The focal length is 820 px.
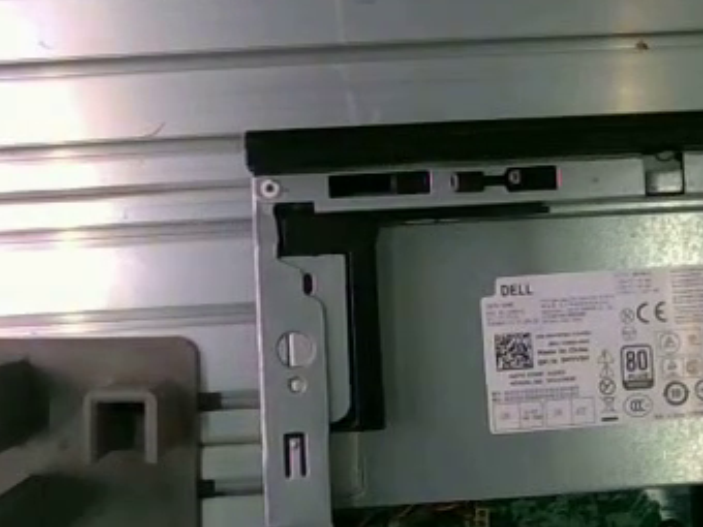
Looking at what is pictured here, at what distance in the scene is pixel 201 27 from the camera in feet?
1.261

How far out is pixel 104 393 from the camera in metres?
0.333

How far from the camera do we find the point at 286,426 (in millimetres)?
206

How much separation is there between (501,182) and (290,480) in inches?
3.70

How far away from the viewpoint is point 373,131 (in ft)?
0.699

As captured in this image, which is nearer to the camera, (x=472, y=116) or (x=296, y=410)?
(x=296, y=410)

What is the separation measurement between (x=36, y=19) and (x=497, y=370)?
0.937 ft

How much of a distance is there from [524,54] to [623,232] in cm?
18.8

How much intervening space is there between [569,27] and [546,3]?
1.6 cm

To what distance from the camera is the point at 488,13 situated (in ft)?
1.275

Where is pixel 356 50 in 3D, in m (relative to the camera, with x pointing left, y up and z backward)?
(-0.002, 0.101, -0.386)

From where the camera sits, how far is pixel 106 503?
370 mm

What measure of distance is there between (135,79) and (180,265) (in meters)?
0.090

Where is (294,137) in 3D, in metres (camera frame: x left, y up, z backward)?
(0.015, 0.033, -0.211)

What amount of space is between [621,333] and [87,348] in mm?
246

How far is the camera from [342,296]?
0.689 ft

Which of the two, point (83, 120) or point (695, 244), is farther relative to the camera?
point (83, 120)

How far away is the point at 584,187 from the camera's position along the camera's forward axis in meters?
0.216

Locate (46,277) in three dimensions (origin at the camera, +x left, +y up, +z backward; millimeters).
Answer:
(142, -7, -379)

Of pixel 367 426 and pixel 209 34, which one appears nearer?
pixel 367 426

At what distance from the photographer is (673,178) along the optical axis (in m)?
0.217
